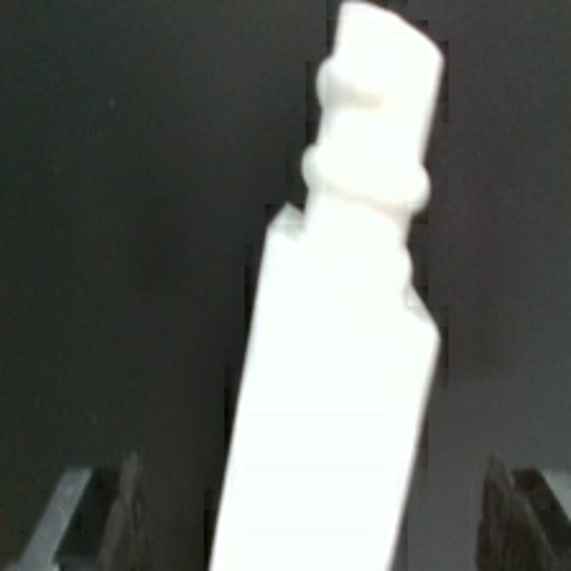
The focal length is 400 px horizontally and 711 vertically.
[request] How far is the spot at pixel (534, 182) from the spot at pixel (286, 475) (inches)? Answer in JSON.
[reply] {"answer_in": 3}
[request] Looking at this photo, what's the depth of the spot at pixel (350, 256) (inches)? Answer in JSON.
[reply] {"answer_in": 3}
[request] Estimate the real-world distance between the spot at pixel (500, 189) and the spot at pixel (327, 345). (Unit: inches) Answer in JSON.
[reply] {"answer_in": 2}
